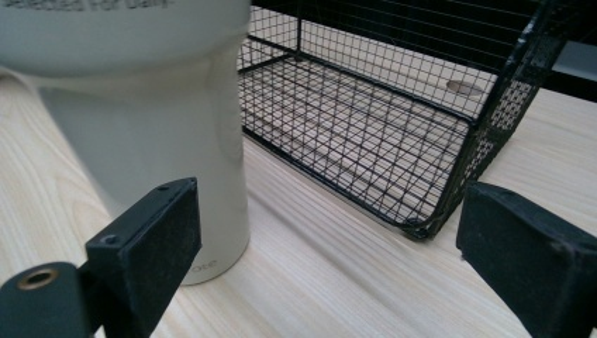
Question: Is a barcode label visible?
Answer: No

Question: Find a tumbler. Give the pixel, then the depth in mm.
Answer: column 148, row 120, 116 millimeters

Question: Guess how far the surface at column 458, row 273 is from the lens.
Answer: Roughly 203 millimeters from the viewpoint.

